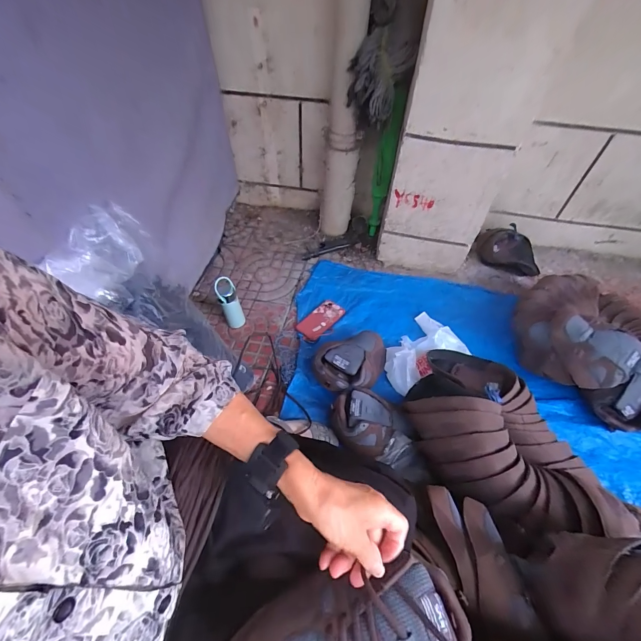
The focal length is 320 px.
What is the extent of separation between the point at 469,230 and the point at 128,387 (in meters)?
1.05

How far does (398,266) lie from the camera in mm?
1190

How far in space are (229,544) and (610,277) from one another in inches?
60.26

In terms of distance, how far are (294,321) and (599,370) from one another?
2.606 ft

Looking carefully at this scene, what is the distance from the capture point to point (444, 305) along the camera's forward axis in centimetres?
110.9

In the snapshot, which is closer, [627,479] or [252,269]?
[627,479]

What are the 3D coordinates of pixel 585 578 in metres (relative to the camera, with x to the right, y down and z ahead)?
(0.307, 0.299, 0.365)

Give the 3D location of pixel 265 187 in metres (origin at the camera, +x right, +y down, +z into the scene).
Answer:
(-0.250, -0.600, 1.425)

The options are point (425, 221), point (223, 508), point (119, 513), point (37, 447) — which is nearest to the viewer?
point (37, 447)

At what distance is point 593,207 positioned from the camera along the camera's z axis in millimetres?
1130

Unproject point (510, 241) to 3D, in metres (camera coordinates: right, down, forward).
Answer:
(0.719, -0.297, 1.189)

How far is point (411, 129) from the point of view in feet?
2.75

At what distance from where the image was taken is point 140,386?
29.4cm

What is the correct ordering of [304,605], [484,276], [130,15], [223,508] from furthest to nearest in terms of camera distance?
[484,276] → [130,15] → [223,508] → [304,605]

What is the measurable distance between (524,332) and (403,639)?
2.776 feet

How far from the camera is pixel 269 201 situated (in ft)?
4.88

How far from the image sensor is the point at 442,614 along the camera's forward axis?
0.29 metres

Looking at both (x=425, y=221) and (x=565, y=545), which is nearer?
(x=565, y=545)

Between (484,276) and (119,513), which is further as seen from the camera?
(484,276)

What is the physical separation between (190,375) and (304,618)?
9.69 inches

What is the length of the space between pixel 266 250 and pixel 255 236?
0.14 meters

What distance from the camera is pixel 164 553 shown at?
0.26 meters

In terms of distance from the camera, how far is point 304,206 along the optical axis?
4.640ft
